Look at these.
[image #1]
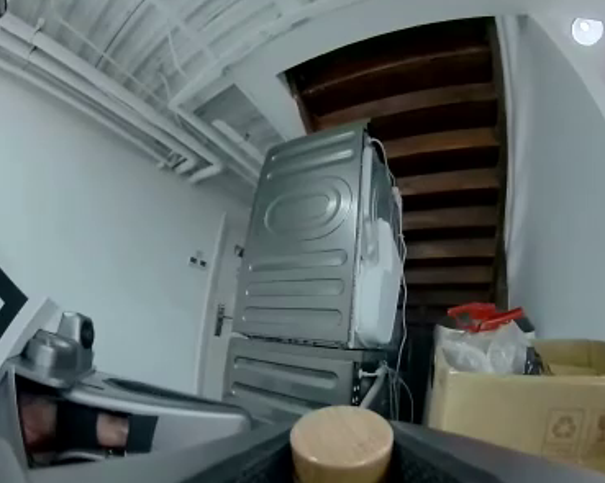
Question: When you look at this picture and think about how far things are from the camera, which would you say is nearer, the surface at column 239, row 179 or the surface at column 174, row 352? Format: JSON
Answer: {"result": "surface at column 174, row 352"}

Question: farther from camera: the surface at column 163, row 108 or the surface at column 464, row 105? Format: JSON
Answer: {"result": "surface at column 163, row 108"}

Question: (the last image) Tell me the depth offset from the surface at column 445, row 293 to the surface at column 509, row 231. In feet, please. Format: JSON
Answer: {"result_ft": -1.0}

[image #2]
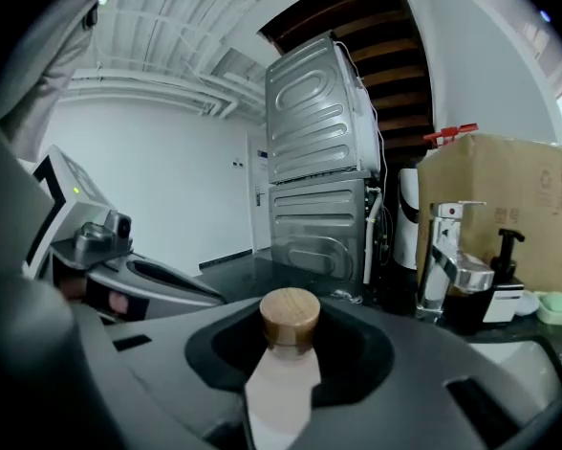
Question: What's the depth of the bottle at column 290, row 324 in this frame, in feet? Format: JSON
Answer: {"result_ft": 0.2}

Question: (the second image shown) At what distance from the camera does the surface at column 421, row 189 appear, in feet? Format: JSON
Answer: {"result_ft": 1.4}

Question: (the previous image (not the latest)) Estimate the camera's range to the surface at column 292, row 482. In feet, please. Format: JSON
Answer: {"result_ft": 0.2}

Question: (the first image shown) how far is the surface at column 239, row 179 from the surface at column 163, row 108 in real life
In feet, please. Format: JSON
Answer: {"result_ft": 3.5}

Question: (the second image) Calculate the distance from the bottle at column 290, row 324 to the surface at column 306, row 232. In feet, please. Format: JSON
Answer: {"result_ft": 2.0}

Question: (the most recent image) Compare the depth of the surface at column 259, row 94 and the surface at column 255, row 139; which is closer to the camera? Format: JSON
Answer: {"result": "surface at column 259, row 94"}

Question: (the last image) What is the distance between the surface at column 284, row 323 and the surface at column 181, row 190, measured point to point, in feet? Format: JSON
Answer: {"result_ft": 6.7}

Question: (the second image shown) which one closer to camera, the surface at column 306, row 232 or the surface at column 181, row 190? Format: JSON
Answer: {"result": "surface at column 306, row 232"}

